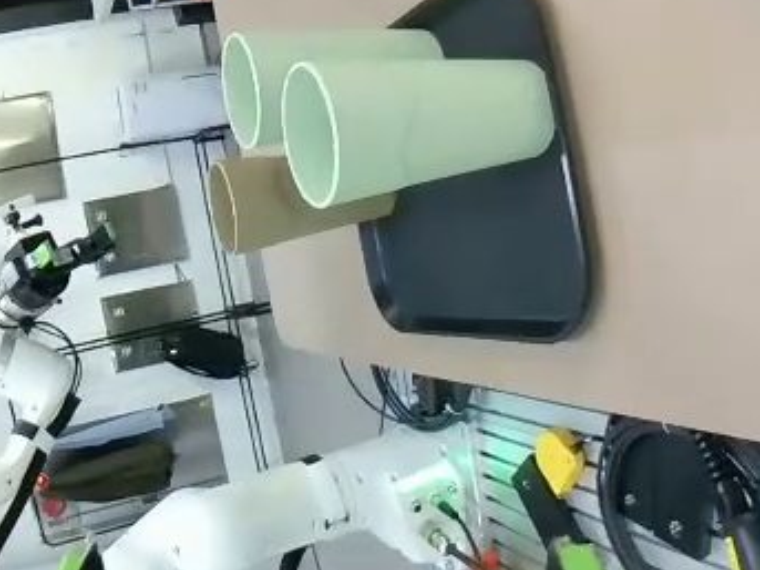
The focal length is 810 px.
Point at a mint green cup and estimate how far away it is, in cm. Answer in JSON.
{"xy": [377, 127], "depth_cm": 43.3}
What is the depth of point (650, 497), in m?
0.669
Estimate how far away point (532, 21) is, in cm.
46.9
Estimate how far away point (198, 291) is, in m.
4.386
